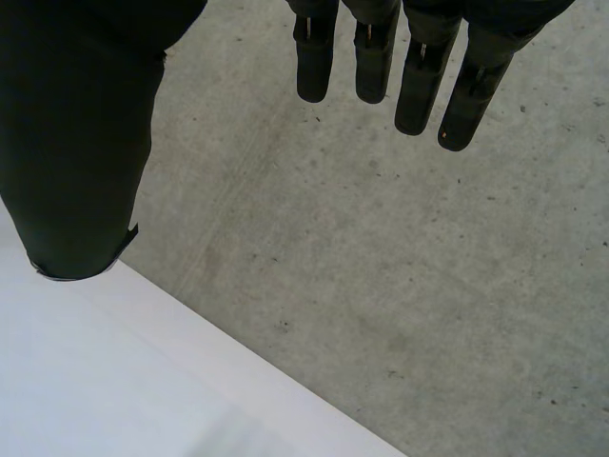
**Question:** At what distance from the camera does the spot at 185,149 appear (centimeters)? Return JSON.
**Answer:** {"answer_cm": 72.2}

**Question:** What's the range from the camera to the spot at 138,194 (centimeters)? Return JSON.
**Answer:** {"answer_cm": 74.2}

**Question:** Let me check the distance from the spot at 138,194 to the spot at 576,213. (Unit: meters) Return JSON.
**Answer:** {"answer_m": 0.774}

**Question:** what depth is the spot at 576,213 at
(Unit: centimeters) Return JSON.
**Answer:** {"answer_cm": 58.5}

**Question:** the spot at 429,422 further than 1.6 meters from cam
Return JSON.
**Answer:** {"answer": false}

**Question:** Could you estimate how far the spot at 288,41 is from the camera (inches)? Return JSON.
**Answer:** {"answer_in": 26.9}

